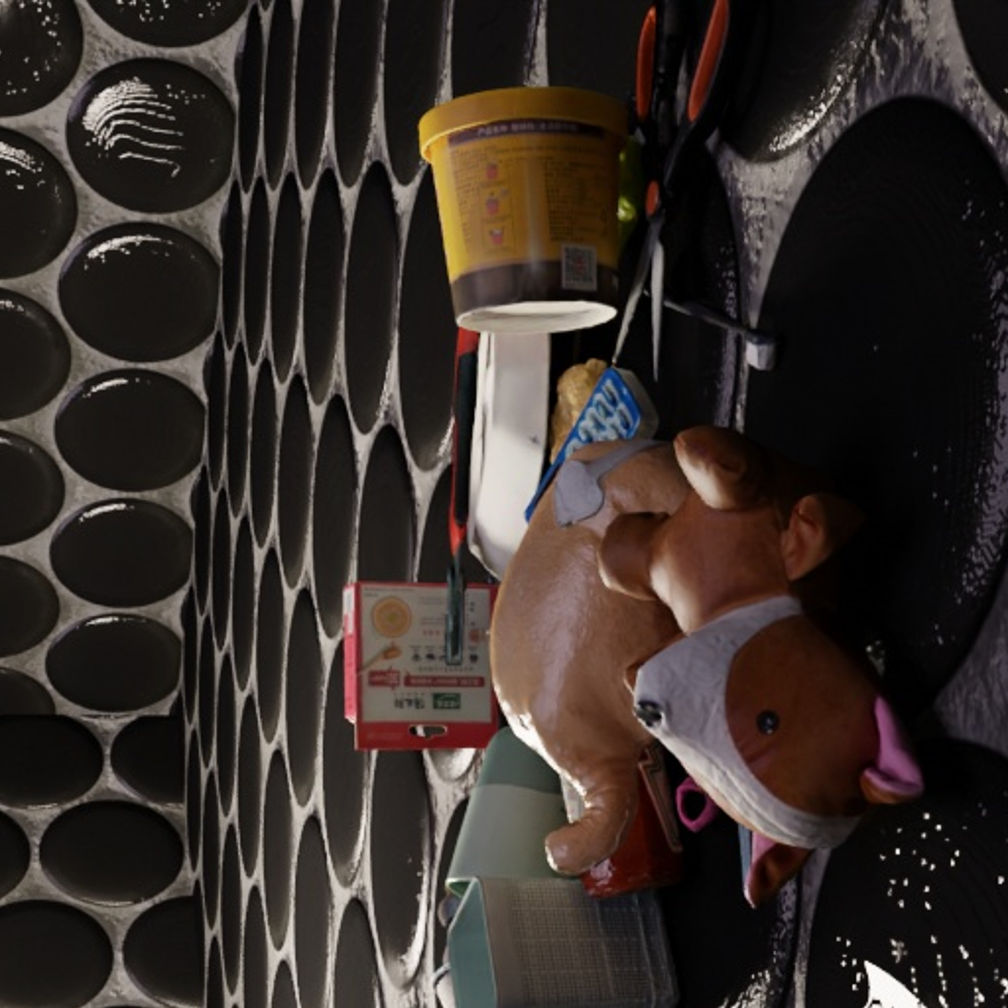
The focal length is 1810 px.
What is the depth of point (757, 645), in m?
0.719
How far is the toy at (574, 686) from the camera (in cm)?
93.8
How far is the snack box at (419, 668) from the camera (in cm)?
137.4
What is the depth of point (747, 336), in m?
0.956
